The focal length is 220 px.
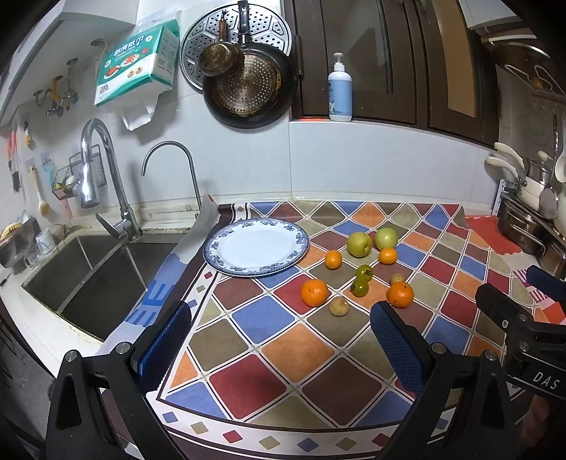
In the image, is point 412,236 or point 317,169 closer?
point 412,236

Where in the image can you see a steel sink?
(88, 272)

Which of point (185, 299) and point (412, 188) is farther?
point (412, 188)

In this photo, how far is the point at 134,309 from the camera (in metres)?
0.339

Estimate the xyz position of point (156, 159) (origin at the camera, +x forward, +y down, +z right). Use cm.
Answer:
(54.2, -24.4, -37.0)

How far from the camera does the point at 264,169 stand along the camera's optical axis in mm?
541

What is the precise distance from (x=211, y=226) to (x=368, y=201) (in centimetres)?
41.0

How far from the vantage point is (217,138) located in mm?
505

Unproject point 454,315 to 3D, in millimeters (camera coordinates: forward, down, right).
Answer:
(249, 120, 279)

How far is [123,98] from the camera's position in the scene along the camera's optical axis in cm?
34.4

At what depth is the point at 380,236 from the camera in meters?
0.401

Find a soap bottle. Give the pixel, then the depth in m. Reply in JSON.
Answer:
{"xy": [339, 92], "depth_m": 0.420}

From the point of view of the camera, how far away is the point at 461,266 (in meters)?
0.342

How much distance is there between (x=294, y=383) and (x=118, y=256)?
22.62 inches

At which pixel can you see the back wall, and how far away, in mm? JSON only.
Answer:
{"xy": [247, 156], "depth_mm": 526}

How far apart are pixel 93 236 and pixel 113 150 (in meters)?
0.404

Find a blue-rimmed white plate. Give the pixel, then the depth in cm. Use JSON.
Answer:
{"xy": [219, 259], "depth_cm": 41.1}

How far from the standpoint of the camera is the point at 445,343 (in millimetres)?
213

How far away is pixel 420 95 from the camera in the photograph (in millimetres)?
425

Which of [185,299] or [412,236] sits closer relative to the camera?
[185,299]

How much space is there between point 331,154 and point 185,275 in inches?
17.12
